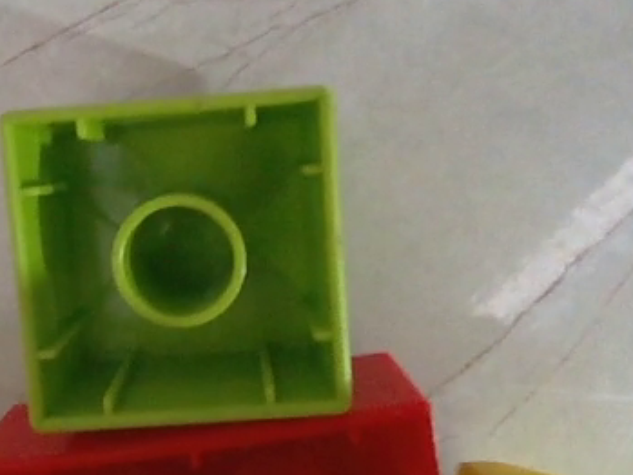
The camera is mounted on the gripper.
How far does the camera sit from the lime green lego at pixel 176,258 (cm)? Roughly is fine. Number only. 8
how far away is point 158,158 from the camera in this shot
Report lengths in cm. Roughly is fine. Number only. 8
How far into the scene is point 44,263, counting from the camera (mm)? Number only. 68
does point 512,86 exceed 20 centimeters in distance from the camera No
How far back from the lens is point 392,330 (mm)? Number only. 95
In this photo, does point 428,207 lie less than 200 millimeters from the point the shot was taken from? Yes
